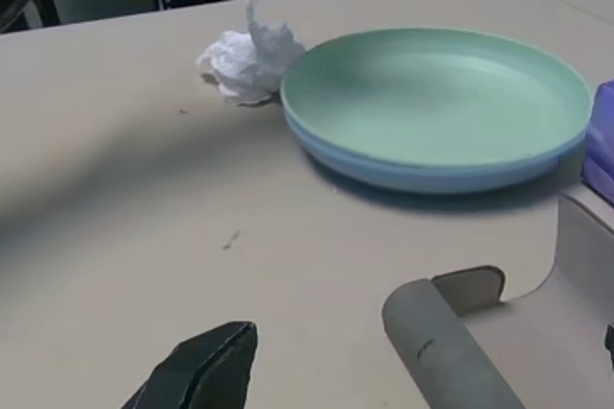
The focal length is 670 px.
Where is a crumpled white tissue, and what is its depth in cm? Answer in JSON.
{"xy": [246, 54], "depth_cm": 45.6}
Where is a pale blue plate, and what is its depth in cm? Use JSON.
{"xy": [386, 169], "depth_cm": 34.0}
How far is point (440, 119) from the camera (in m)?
0.419
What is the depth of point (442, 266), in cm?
31.5
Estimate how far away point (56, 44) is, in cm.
55.3
